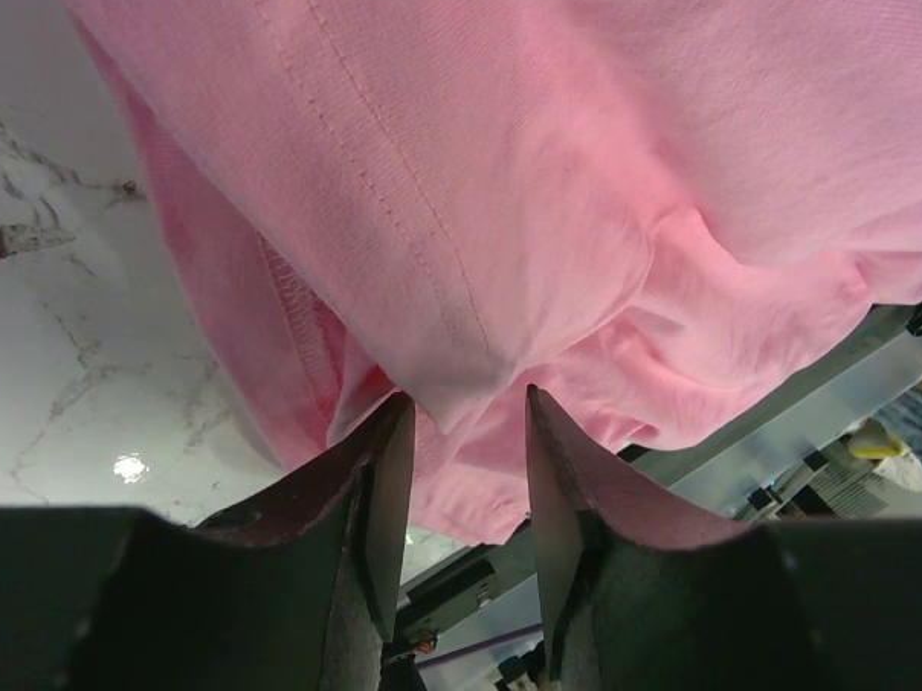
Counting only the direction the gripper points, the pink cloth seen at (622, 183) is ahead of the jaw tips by 35 millimeters.
